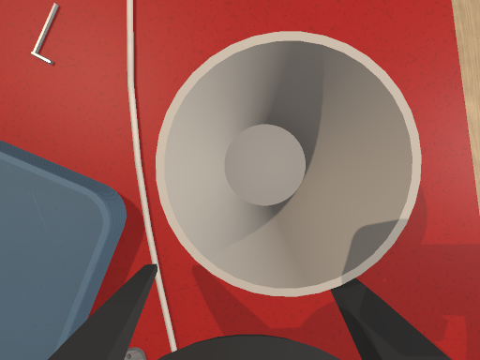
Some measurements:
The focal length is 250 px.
In this image, how far are the gripper's fingertips from the hex key seen at column 43, row 36?
A. 30.0cm
B. 20.5cm
B. 20.5cm
How much lateral travel brings the tool tip in line with the cup?
A. 3.6cm right
B. 3.6cm left
A. 3.6cm right
how much do we shift the wrist sideways to center the fingers on the surface at column 46, row 236
A. 14.0cm right
B. 14.0cm left
B. 14.0cm left
teleop check: sideways distance from claw to the surface at column 442, row 321?
A. 15.2cm right
B. 15.2cm left
A. 15.2cm right
